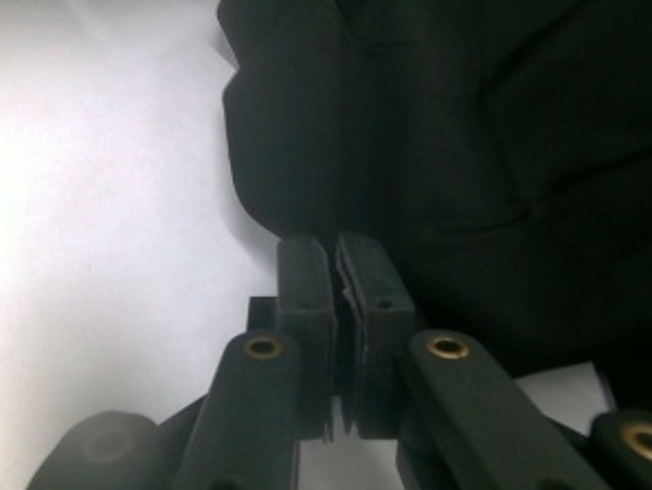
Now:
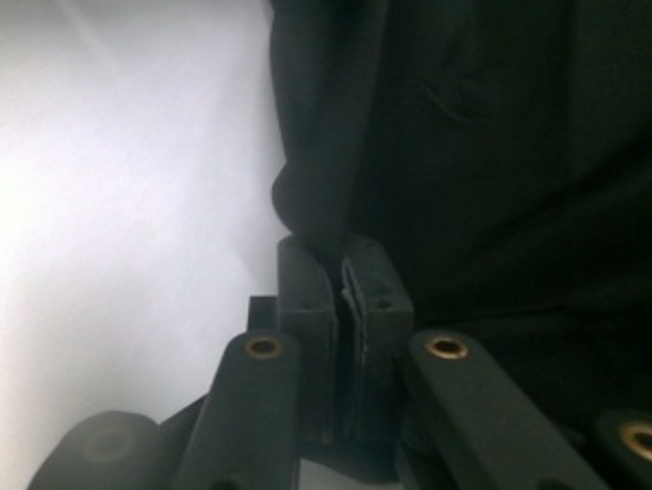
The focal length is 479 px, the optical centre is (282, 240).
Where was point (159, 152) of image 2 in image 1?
[106, 102]
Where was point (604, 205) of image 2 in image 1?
[506, 134]
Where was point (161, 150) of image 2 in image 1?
[108, 100]
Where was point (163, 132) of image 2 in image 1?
[110, 85]
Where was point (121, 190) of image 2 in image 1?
[71, 136]
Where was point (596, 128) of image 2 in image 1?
[500, 69]
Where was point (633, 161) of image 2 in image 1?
[532, 96]
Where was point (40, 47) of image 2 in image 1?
out of view
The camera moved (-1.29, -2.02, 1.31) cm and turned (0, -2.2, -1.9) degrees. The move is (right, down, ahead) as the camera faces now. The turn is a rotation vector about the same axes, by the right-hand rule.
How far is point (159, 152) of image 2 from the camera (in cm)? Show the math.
Match in image 1: (106, 102)
Lens distortion: small
Corrected for the turn = (106, 102) rotated by (0, 2.2, 1.9) degrees = (131, 98)
Parallax in y = 98 − 152 = -54 px
Pixels from centre = 98 − 240 = -142 px
Depth = (focal length × move down − pixels from centre × move ahead) ÷ parallax = (479 × (-2.02) − (-142) × 1.31) ÷ (-54) = (-967.58 − (-186.02)) ÷ (-54) = -781.56 ÷ (-54) = 14.5 cm
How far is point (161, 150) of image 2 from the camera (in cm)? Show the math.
Match in image 1: (108, 100)
Lens distortion: small
Corrected for the turn = (108, 100) rotated by (0, 2.2, 1.9) degrees = (133, 96)
Parallax in y = 96 − 150 = -54 px
Pixels from centre = 96 − 240 = -144 px
Depth = (focal length × move down − pixels from centre × move ahead) ÷ parallax = (479 × (-2.02) − (-144) × 1.31) ÷ (-54) = (-967.58 − (-188.64)) ÷ (-54) = -778.94 ÷ (-54) = 14.4 cm
